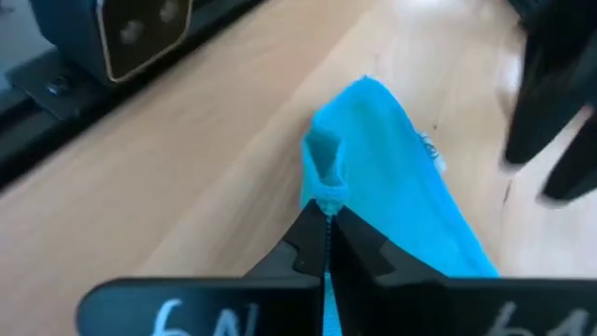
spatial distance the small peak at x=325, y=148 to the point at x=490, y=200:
6.0 inches
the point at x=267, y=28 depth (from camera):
7.1 inches
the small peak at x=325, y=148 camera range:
6.5 inches
